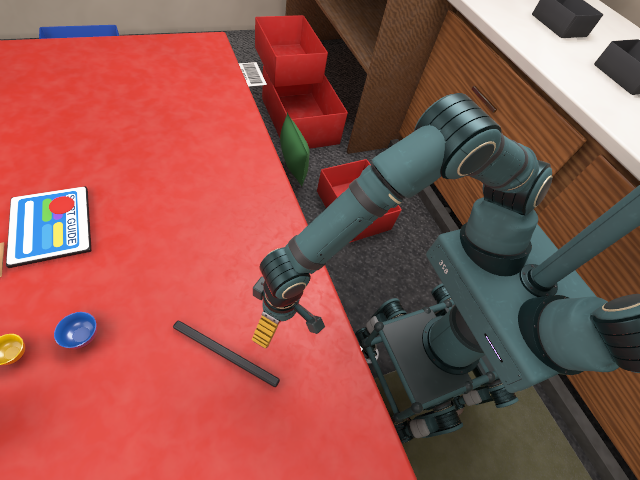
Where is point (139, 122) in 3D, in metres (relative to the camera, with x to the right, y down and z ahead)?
(-0.598, -0.389, 1.227)

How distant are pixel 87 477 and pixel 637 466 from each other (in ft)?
6.097

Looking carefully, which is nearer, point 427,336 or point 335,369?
point 335,369

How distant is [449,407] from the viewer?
1.172m

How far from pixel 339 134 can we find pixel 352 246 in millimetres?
804

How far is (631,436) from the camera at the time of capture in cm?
141.9

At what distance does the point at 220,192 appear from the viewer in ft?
3.649

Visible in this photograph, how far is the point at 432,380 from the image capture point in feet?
3.782

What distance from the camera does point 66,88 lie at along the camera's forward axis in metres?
1.267

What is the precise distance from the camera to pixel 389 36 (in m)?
1.808

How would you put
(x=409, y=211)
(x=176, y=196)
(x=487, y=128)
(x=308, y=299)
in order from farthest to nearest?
1. (x=409, y=211)
2. (x=176, y=196)
3. (x=308, y=299)
4. (x=487, y=128)

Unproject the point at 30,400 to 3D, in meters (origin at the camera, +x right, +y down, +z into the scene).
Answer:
(-0.581, 0.322, 0.743)

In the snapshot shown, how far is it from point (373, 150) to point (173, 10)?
186.8 centimetres

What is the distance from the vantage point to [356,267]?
1.935 metres

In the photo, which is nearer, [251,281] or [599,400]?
[251,281]

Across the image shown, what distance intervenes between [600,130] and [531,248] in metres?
0.643

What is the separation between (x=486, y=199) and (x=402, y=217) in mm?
1312

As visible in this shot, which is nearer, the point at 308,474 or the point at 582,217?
the point at 308,474

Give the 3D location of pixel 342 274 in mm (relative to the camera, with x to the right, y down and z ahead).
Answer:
(115, 177, 1899)

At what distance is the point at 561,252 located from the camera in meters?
0.781

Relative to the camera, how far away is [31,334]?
2.666 ft

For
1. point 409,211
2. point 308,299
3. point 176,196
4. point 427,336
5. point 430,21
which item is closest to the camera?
point 308,299

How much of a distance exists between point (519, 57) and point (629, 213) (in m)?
1.027
